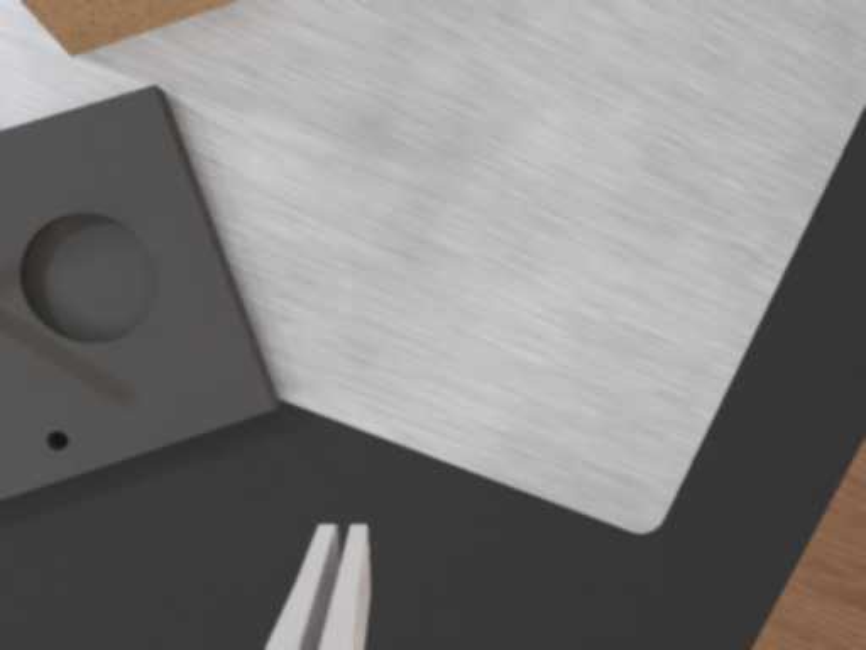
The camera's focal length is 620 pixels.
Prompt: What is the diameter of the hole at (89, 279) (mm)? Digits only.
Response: 46

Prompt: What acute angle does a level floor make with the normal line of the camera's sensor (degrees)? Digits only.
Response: 79

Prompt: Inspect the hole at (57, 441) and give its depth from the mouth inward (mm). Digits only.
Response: 8

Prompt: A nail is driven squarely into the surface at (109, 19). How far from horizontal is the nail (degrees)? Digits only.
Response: 25

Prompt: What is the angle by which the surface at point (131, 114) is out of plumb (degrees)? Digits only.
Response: 90

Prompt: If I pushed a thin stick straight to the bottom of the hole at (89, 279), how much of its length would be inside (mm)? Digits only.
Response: 5

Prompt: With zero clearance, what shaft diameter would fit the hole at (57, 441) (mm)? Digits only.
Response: 8

